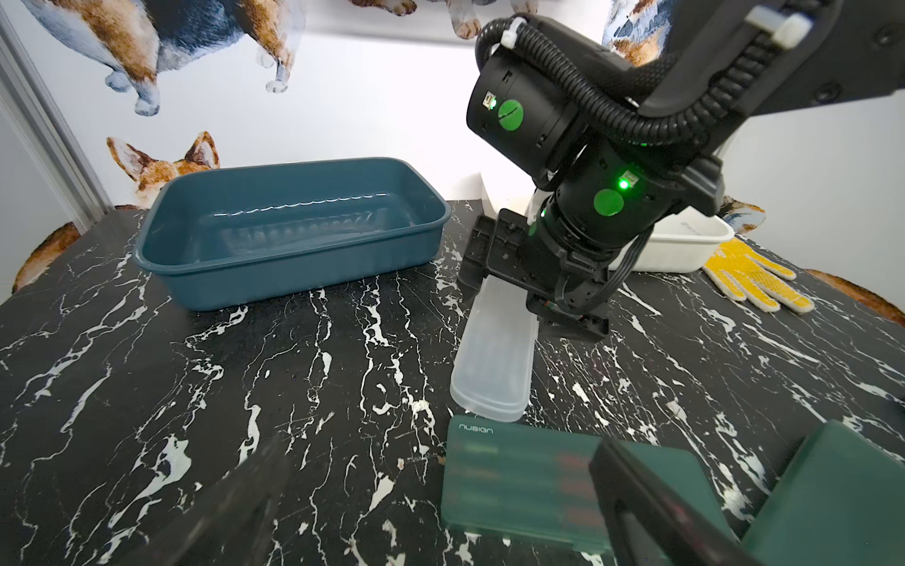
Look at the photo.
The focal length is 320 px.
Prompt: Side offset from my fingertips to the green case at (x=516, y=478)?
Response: right 0.054 m

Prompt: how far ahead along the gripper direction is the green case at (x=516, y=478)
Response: 0.082 m

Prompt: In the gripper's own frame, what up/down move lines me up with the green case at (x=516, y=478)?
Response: down 0.142 m

